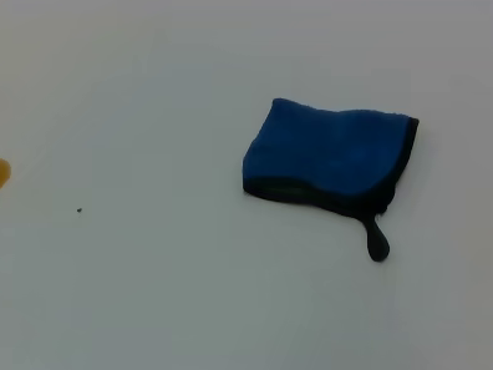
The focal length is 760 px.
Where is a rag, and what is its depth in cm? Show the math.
Position in the image: (326, 157)
Opposite edges: (245, 154), (394, 189)
Apparent size = sqrt((394 - 245)**2 + (189 - 154)**2) = 153 px
True size ~ 11.8 cm
Distance from the camera = focal length * true size / apparent size = 760 * 11.8 / 153 = 58.6 cm
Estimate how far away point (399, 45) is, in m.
0.674
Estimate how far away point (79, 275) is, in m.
0.571
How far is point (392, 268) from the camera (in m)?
0.552
